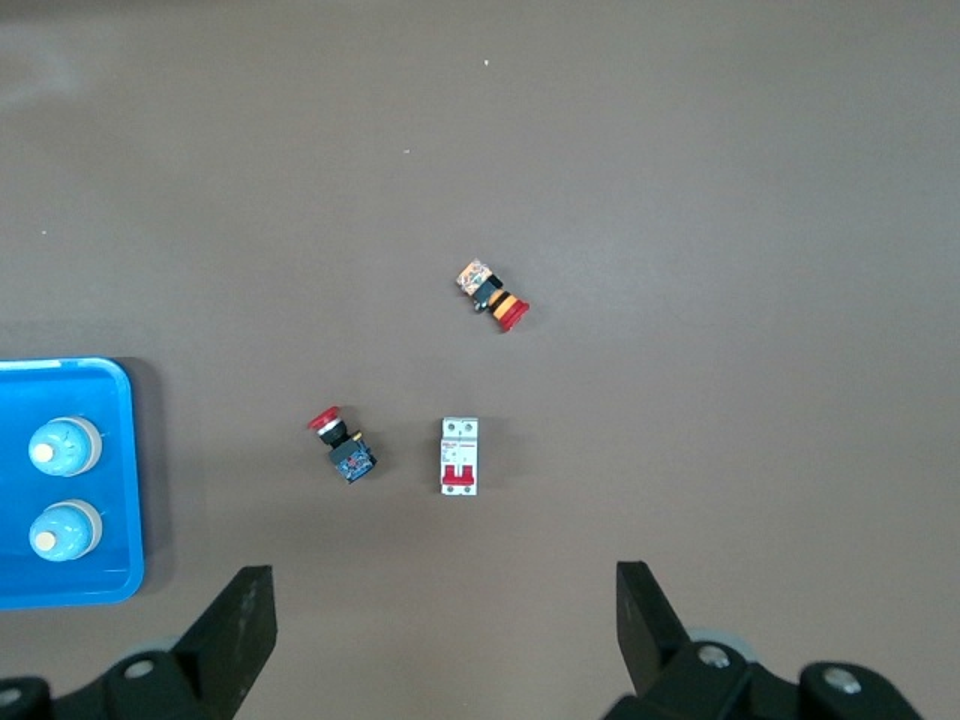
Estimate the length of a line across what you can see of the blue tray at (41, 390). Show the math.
Physical size ≈ 26.2 cm
Opposite edges: (71, 359), (71, 605)
Apparent size = 605 - 359 = 246 px
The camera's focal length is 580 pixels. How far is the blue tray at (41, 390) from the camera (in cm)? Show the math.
Depth = focal length × physical size / apparent size = 580 × 26.2 / 246 = 61.8 cm
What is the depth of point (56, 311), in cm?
62.8
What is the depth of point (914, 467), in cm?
63.5
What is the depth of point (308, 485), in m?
0.636
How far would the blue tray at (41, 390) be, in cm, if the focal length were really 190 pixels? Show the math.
Depth = focal length × physical size / apparent size = 190 × 26.2 / 246 = 20.2 cm
